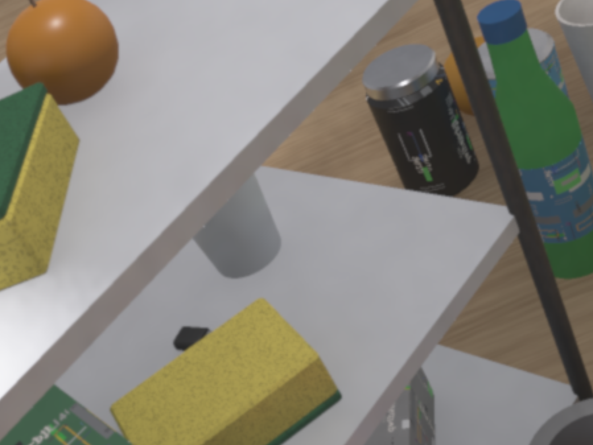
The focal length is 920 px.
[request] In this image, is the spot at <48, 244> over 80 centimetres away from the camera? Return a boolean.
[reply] False
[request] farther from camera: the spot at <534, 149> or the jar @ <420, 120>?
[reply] The jar @ <420, 120>
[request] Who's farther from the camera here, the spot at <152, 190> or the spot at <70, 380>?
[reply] The spot at <70, 380>
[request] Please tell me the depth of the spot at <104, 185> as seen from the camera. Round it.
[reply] ~41 centimetres
